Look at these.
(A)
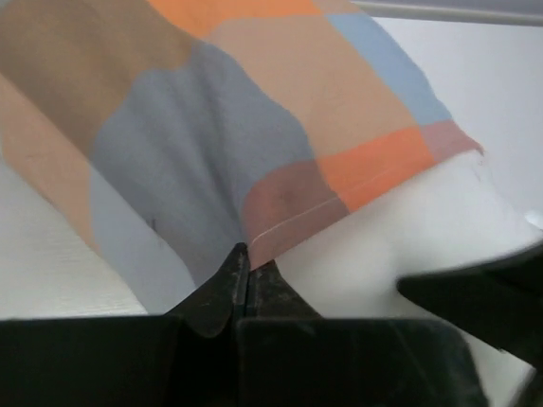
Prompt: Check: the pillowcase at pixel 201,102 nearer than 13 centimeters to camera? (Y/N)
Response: N.

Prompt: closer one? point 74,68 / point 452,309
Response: Point 452,309.

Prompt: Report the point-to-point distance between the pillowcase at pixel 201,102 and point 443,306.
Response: About 19.5 centimeters.

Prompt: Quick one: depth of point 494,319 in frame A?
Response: About 18.4 centimeters.

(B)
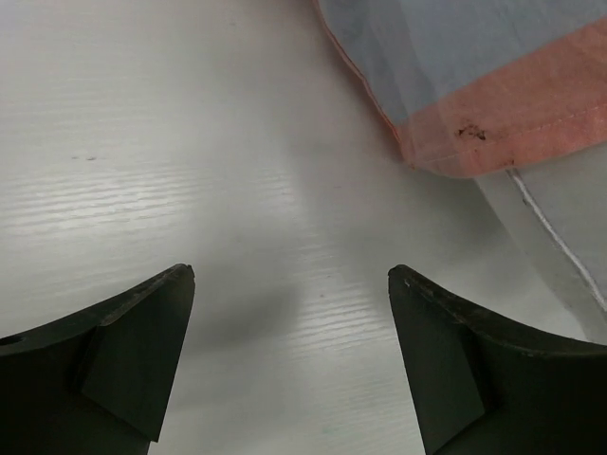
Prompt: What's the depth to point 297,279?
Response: About 20.7 centimeters.

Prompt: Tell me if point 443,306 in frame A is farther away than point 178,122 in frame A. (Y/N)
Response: N.

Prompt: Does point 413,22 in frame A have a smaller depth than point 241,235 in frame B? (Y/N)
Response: N.

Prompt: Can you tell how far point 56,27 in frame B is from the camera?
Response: About 17.7 centimeters.

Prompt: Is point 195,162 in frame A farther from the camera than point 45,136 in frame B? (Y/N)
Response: Y.

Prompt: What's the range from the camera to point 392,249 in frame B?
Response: About 22.4 centimeters.

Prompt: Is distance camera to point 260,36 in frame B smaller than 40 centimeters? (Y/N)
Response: Y.

